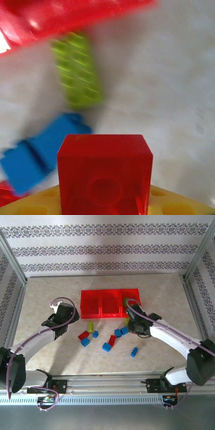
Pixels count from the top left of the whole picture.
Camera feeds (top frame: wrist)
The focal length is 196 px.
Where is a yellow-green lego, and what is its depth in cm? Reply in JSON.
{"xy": [76, 69], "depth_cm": 16.9}
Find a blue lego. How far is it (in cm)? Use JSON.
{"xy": [41, 151], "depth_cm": 16.5}
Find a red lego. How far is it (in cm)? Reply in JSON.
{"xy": [104, 178], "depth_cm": 6.5}
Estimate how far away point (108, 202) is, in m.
0.067
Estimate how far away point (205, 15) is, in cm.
17.0
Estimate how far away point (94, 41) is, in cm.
18.7
